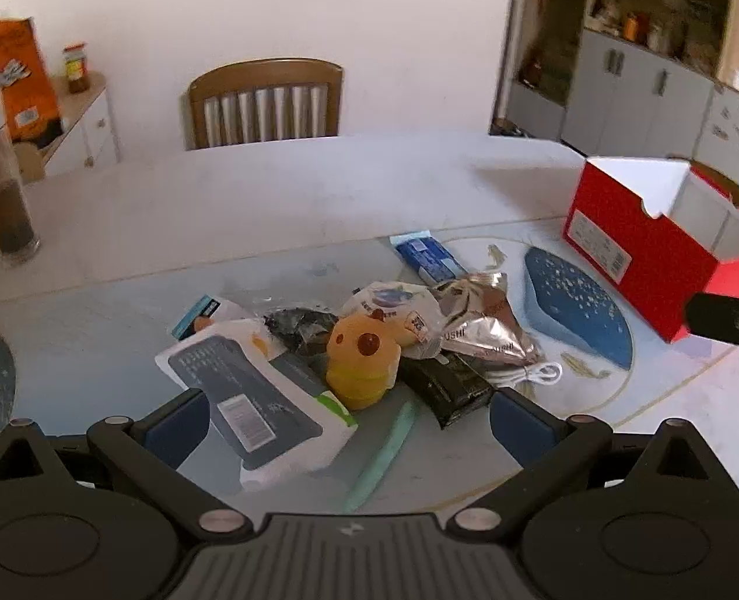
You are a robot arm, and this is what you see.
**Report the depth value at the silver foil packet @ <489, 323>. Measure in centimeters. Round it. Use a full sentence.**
The depth of the silver foil packet @ <489, 323> is 34 centimeters.

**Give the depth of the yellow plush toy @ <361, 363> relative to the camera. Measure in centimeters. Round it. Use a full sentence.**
Measured from the camera, the yellow plush toy @ <361, 363> is 27 centimeters away.

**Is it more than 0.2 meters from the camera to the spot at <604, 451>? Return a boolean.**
false

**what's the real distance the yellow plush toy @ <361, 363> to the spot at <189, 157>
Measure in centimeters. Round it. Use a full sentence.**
As the crow flies, the yellow plush toy @ <361, 363> to the spot at <189, 157> is 51 centimeters.

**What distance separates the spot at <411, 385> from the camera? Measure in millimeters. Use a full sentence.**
In this image, the depth of the spot at <411, 385> is roughly 323 millimeters.

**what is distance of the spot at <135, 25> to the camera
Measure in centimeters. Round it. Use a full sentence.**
The distance between the lens and the spot at <135, 25> is 90 centimeters.

